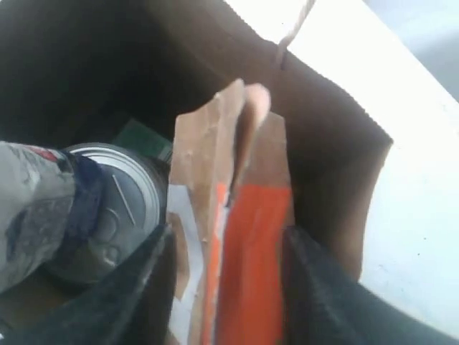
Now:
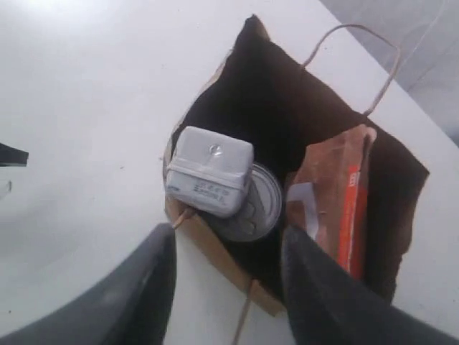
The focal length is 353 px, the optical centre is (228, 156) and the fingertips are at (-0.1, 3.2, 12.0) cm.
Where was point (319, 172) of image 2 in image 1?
[195, 169]
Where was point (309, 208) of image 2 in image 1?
[188, 229]
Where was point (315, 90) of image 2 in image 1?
[201, 9]
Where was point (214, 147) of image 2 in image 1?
out of view
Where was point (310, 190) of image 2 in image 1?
[186, 198]
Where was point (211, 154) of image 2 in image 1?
out of view
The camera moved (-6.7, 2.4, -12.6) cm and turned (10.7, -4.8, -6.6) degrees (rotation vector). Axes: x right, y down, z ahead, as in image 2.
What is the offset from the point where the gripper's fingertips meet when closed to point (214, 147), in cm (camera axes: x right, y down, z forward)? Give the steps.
In image 1: out of view, so can't triangulate
Depth by eye ≈ 22.2 cm
Right of the camera = (x − centre x) × depth / focal length = (214 − 228) × 22.2 / 353 = -0.9 cm
Down from the camera = (y − centre y) × depth / focal length = (147 − 156) × 22.2 / 353 = -0.6 cm
Offset = (right, down, depth) − fingertips = (-0.9, -0.6, 22.2) − (-0.1, 3.2, 12.0) = (-0.8, -3.8, 10.2) cm
Would the fingertips close on that exact spot? no
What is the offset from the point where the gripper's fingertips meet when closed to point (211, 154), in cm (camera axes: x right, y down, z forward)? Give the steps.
In image 1: out of view, so can't triangulate
Depth by eye ≈ 22.1 cm
Right of the camera = (x − centre x) × depth / focal length = (211 − 228) × 22.1 / 353 = -1.1 cm
Down from the camera = (y − centre y) × depth / focal length = (154 − 156) × 22.1 / 353 = -0.1 cm
Offset = (right, down, depth) − fingertips = (-1.1, -0.1, 22.1) − (-0.1, 3.2, 12.0) = (-1.0, -3.3, 10.1) cm
Would the fingertips close on that exact spot? no
